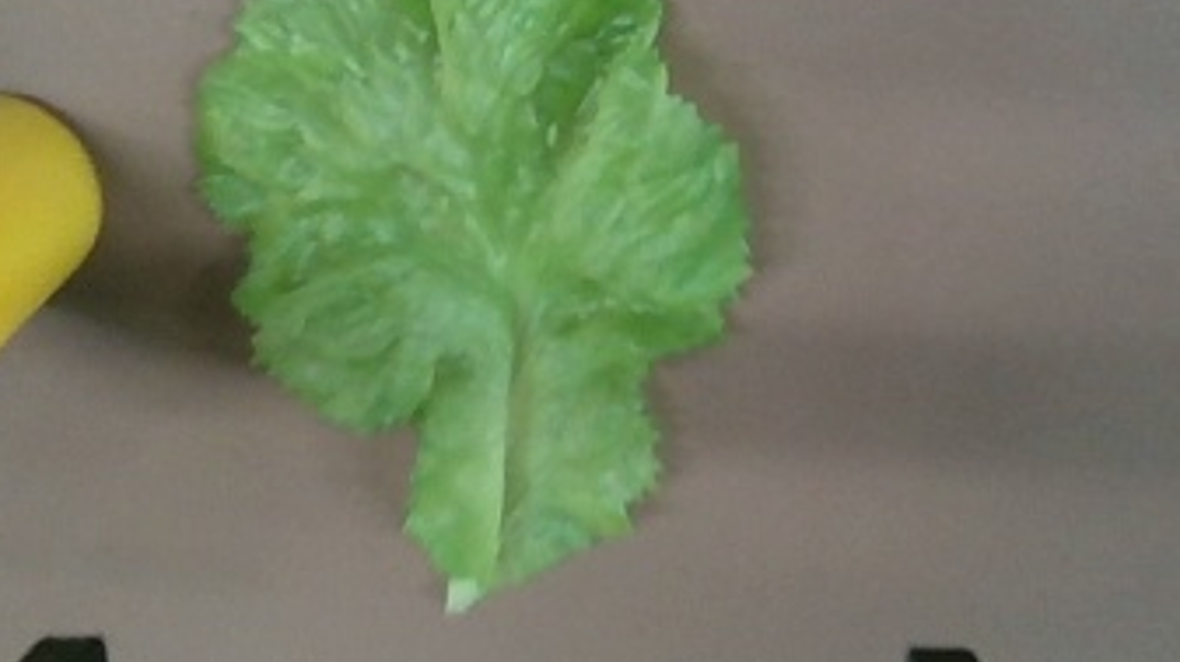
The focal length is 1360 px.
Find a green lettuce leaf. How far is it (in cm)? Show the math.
Location: (470, 180)
Edge pixels: (256, 339), (714, 128)
Span in pixels = √((714 − 256)² + (339 − 128)²) = 504 px
Actual span ≈ 11.0 cm
Depth = focal length × actual span ÷ span in pixels = 1360 × 11.0 ÷ 504 = 29.7 cm
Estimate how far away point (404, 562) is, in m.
0.341
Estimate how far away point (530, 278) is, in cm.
29.5
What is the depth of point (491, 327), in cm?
29.8
